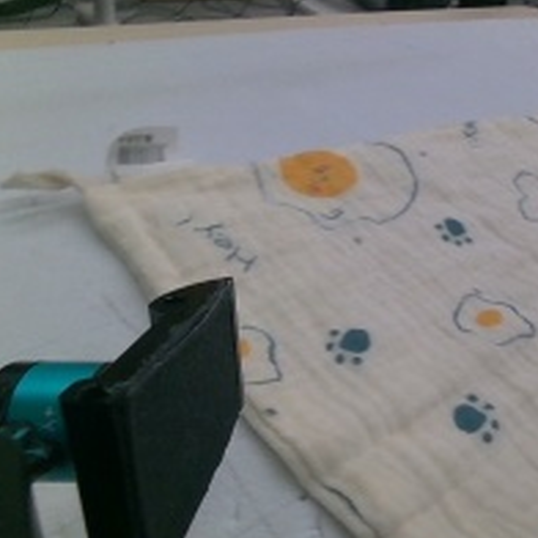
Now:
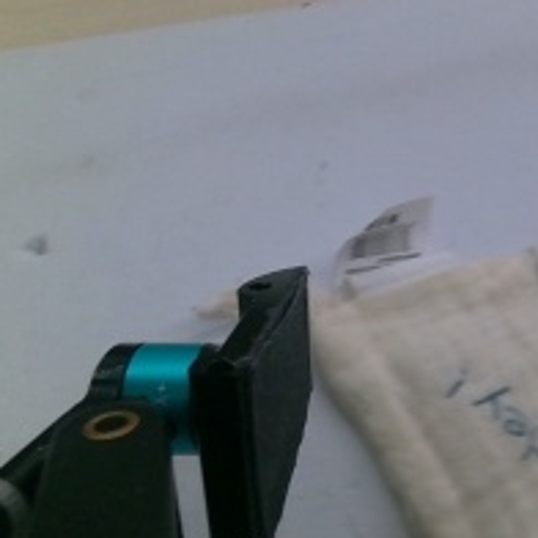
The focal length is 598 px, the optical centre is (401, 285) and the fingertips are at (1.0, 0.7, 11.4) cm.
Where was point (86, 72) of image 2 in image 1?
out of view
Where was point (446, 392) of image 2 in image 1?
[175, 224]
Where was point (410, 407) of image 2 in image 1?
[150, 233]
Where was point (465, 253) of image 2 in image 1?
[201, 161]
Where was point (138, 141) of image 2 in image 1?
out of view
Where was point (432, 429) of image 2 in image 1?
[163, 242]
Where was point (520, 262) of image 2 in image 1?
[242, 168]
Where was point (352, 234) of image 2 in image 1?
[115, 141]
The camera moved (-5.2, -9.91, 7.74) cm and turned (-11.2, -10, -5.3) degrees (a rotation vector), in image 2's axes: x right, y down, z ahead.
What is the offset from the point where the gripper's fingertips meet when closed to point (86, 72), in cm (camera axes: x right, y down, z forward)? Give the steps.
Same point in image 1: out of view, so can't triangulate
Depth by eye ≈ 20.4 cm
Right of the camera = (x − centre x) × depth ÷ focal length = (86 − 401) × 20.4 ÷ 598 = -10.7 cm
Down from the camera = (y − centre y) × depth ÷ focal length = (72 − 285) × 20.4 ÷ 598 = -7.3 cm
Offset = (right, down, depth) − fingertips = (-10.7, -7.3, 20.4) − (1.0, 0.7, 11.4) = (-11.7, -8.0, 9.0) cm
Is that point where the fingertips would close? no
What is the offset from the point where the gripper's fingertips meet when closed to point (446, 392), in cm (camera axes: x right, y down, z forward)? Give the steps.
Same point in image 1: (175, 224)
Lens distortion: small
Without the rotation = (175, 224) rotated by (11.2, 10, 5.3) degrees = (293, 92)
Disparity in y = 92 − 392 = -300 px
Pixels from centre = 92 − 285 = -193 px
Depth = (focal length × move down − pixels from centre × move ahead) ÷ disparity = (598 × (-9.91) − (-193) × 7.74) ÷ (-300) = (-5926.18 − (-1493.82)) ÷ (-300) = -4432.36 ÷ (-300) = 14.8 cm
Right of the camera = (x − centre x) × depth ÷ focal length = (446 − 401) × 14.8 ÷ 598 = 1.1 cm
Down from the camera = (y − centre y) × depth ÷ focal length = (392 − 285) × 14.8 ÷ 598 = 2.6 cm
Offset = (right, down, depth) − fingertips = (1.1, 2.6, 14.8) − (1.0, 0.7, 11.4) = (0.1, 1.9, 3.4) cm
Is that point where the fingertips would close? no
